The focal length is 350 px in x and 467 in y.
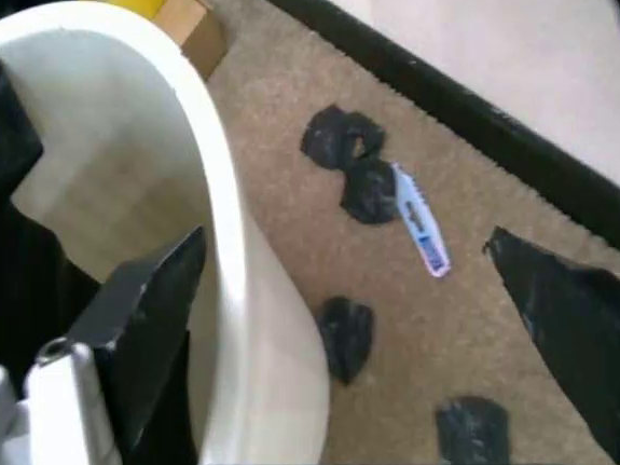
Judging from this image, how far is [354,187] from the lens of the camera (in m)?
0.403

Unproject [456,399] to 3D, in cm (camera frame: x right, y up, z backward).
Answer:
(13.2, -11.3, -31.6)

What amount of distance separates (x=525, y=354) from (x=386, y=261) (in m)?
0.139

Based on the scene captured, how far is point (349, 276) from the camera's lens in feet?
1.231

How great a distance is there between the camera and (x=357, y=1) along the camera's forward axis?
38.1 centimetres

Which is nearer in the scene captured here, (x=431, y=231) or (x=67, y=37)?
(x=67, y=37)

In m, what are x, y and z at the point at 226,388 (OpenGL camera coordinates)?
(-0.024, -0.034, -0.101)

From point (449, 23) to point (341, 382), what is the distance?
0.873 ft

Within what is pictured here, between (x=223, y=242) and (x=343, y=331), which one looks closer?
(x=223, y=242)

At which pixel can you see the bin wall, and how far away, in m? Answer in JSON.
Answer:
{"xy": [238, 296], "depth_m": 0.105}

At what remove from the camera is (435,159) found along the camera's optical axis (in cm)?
38.9

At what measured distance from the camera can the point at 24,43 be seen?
17.8 cm

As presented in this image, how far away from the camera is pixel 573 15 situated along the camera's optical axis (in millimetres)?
226

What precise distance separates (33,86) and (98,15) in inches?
2.54

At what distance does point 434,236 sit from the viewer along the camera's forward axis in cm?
36.4

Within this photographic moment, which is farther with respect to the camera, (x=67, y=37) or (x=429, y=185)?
(x=429, y=185)

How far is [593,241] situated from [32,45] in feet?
1.431

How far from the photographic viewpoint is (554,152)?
0.308 m
